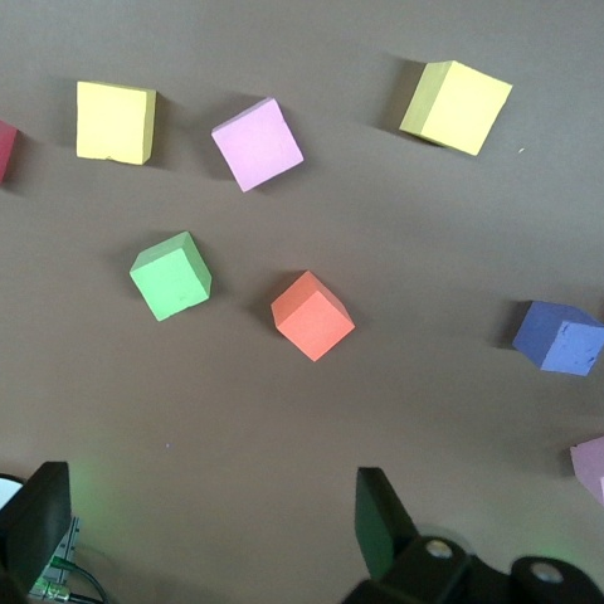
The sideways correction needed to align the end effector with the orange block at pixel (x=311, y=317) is 0.08 metres to the right.
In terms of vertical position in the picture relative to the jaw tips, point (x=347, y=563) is further down.
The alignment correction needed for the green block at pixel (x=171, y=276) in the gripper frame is 0.06 metres to the left and 0.06 metres up.
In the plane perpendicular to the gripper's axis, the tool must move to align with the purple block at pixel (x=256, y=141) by 0.02 metres to the right and 0.19 metres up.
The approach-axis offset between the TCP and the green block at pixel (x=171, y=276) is 0.33 metres.
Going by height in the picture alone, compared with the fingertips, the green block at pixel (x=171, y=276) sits higher.
